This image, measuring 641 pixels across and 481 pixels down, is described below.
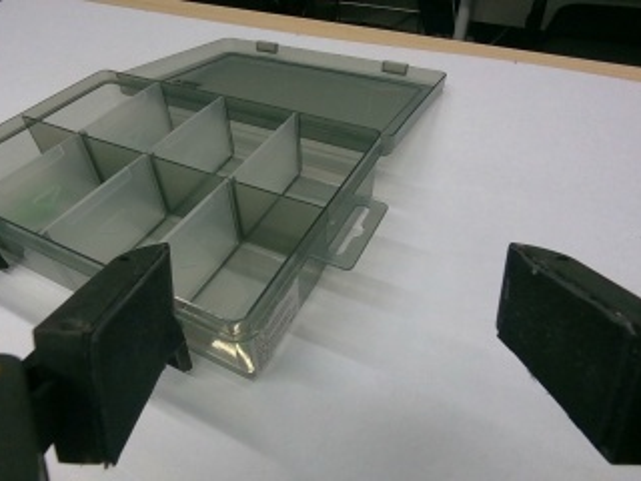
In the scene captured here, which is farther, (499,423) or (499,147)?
(499,147)

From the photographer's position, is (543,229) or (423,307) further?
(543,229)

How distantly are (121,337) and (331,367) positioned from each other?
0.116m

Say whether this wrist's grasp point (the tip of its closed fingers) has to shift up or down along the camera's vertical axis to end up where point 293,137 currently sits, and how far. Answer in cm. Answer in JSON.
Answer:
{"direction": "up", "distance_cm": 6.2}

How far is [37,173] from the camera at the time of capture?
20.8cm

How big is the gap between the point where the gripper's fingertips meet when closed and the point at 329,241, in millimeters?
59

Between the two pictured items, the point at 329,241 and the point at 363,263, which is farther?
the point at 363,263

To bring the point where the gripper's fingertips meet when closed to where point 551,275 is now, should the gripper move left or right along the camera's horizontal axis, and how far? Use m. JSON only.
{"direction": "right", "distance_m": 0.038}

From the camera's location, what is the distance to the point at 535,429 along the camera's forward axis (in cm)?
15.7

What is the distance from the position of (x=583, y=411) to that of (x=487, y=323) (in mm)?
118

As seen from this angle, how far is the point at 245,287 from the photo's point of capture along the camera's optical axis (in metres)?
0.201

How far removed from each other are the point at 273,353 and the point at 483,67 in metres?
0.301

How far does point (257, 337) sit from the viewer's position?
0.486 ft

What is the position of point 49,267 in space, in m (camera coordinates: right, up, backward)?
(-0.122, -0.012, -0.189)

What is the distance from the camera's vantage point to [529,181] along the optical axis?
0.256 m

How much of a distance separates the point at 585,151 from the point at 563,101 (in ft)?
0.205

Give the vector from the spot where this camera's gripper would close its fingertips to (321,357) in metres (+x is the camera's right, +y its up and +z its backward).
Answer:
(-0.003, -0.041, -0.064)

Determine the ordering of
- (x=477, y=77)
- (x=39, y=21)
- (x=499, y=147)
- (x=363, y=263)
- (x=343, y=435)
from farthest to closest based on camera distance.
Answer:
(x=39, y=21), (x=477, y=77), (x=499, y=147), (x=363, y=263), (x=343, y=435)

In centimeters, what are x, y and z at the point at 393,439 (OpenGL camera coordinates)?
(2.5, -7.0, -15.4)

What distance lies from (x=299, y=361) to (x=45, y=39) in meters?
0.454

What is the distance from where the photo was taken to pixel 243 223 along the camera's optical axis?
21.0 centimetres

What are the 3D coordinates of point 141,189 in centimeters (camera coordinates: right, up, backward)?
(-8.8, 2.5, -20.9)

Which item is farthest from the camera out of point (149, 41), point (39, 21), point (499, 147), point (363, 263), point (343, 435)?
point (39, 21)

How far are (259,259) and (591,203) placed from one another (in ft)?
0.596

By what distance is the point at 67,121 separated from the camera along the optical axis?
0.260 m

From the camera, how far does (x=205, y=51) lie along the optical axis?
400 millimetres

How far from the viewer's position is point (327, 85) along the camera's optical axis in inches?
13.16
